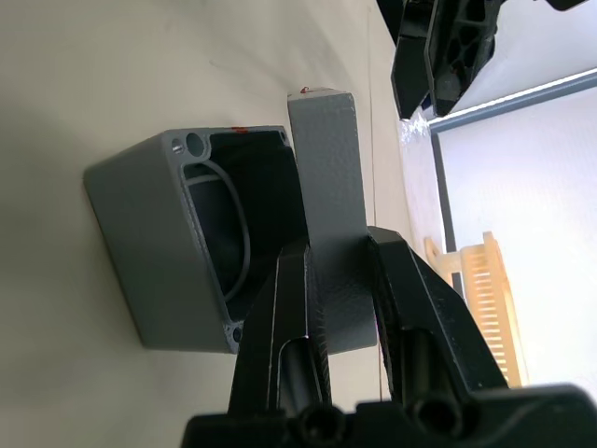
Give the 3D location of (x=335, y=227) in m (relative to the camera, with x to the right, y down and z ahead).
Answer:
(0.009, 0.001, 0.093)

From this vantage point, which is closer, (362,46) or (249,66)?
(249,66)

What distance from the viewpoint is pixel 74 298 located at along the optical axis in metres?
0.10

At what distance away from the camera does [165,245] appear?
107 mm

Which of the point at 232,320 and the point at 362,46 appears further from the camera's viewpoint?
the point at 362,46

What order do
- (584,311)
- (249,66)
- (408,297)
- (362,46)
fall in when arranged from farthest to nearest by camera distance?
(584,311)
(362,46)
(249,66)
(408,297)

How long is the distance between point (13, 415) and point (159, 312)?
0.136 ft

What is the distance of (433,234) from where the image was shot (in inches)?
23.48

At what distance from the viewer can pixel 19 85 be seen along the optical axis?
9.7 cm

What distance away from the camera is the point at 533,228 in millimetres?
832

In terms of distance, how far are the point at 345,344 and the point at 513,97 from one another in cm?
108.1

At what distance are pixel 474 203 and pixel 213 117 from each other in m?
0.89

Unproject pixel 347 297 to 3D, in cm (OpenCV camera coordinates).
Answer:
(1.3, 2.0, 9.8)

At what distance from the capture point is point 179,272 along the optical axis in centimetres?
10.7

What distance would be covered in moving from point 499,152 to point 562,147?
13.4 centimetres

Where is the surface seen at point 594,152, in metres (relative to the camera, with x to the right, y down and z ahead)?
(0.686, -0.162, 0.831)

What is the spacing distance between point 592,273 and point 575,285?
4.2 centimetres

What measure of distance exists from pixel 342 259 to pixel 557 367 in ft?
2.74

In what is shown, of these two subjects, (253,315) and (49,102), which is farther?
(49,102)

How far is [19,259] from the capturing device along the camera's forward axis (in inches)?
3.61

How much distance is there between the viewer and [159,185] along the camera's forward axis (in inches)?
4.03

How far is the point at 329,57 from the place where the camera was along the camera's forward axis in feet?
1.09

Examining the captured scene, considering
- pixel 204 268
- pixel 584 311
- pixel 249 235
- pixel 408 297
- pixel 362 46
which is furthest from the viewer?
pixel 584 311
